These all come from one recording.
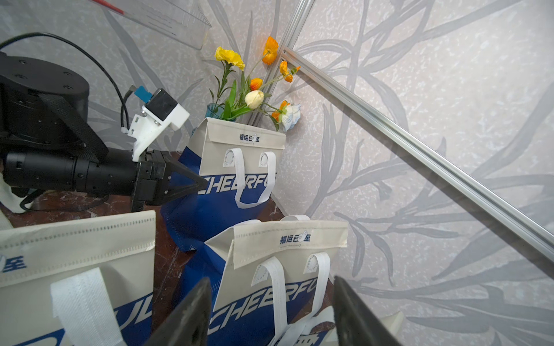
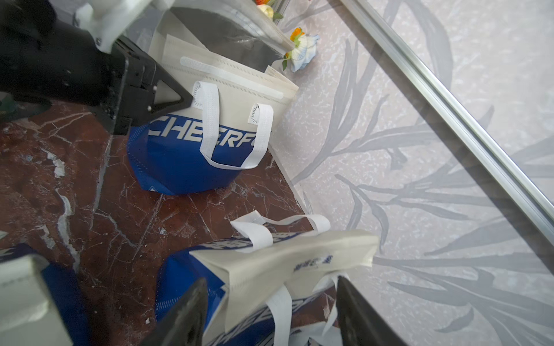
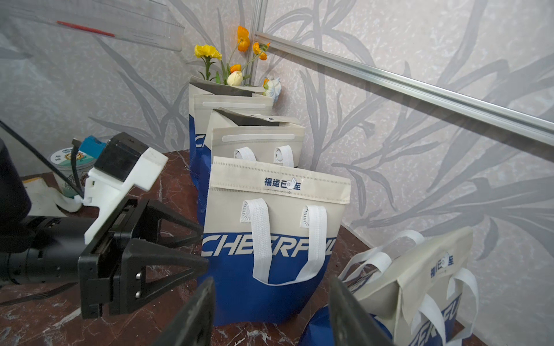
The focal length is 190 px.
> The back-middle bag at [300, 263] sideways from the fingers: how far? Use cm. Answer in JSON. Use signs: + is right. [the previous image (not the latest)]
{"right_cm": 2.5}
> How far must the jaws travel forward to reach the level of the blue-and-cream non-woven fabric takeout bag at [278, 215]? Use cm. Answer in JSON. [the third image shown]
{"result_cm": 13.8}
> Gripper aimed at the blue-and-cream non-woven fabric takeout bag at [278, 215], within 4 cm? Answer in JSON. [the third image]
{"result": false}
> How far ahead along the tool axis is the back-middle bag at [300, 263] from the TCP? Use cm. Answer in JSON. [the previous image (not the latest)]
{"result_cm": 5.7}
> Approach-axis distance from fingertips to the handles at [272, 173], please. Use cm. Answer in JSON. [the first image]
{"result_cm": 30.9}
